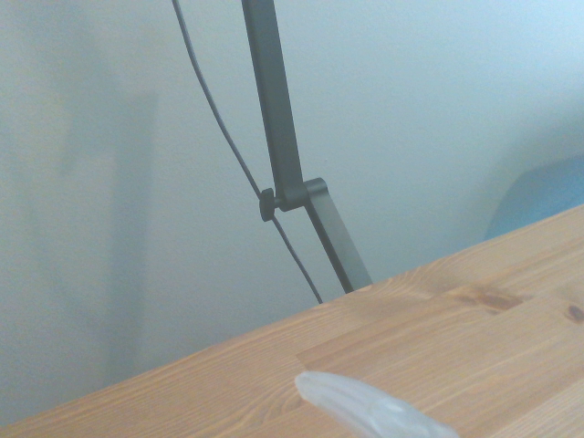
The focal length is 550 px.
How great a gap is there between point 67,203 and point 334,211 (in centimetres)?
30.7

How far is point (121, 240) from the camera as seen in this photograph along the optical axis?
2.284 ft

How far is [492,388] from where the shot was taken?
401 mm

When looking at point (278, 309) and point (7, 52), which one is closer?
point (7, 52)

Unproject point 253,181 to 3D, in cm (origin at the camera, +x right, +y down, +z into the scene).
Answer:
(-4.3, -4.2, 61.6)

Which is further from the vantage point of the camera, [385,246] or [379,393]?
[385,246]

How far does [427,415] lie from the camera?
0.378m

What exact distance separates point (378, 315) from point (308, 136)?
0.365 metres

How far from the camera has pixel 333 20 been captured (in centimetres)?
71.7

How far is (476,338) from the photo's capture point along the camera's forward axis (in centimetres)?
44.8

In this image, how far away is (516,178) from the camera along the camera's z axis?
1053 millimetres

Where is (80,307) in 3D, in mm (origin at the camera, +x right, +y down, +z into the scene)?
(-267, 112, 707)

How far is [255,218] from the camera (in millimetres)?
786

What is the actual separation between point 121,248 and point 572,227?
528mm

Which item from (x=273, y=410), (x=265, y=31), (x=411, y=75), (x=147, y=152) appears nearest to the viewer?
(x=273, y=410)

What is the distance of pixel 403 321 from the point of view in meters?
0.467

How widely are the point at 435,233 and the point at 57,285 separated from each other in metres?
0.636

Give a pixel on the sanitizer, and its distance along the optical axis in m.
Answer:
[365,411], 0.368 m
